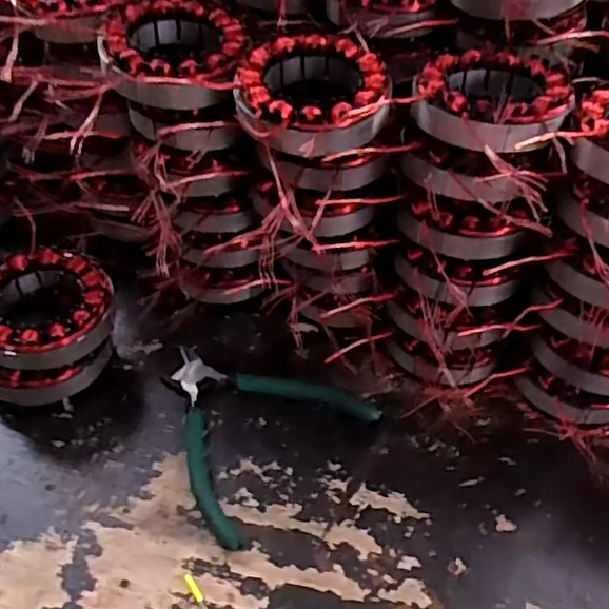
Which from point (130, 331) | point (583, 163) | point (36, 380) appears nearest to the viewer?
point (583, 163)

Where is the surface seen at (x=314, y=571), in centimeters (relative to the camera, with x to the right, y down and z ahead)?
(0.6, 14.9, 35.7)

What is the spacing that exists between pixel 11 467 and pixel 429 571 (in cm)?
26.0

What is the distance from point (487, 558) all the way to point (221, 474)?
165 mm

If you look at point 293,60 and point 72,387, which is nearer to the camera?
point 293,60

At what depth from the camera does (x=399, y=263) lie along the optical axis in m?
0.424

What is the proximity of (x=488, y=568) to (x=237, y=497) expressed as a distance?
15.1 cm

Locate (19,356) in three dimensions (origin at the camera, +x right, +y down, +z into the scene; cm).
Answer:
(-17.1, 3.2, 39.7)

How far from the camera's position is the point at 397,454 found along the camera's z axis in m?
0.410

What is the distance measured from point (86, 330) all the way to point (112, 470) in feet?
0.290

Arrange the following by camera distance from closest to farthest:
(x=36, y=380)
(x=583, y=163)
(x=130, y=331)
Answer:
(x=583, y=163), (x=36, y=380), (x=130, y=331)

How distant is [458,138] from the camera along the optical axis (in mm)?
351

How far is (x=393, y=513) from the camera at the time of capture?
0.382 metres

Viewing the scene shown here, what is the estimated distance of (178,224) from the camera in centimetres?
44.1

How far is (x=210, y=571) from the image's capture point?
1.172 feet

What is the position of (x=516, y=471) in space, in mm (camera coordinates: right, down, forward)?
(134, 106, 403)

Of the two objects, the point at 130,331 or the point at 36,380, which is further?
the point at 130,331

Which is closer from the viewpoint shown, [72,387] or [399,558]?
[399,558]

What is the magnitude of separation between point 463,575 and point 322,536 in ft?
0.268

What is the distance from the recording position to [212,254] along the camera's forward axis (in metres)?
0.466

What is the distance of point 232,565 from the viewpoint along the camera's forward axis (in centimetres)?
35.9

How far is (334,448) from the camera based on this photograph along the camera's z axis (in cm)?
41.7

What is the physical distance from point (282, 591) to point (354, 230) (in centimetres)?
21.9
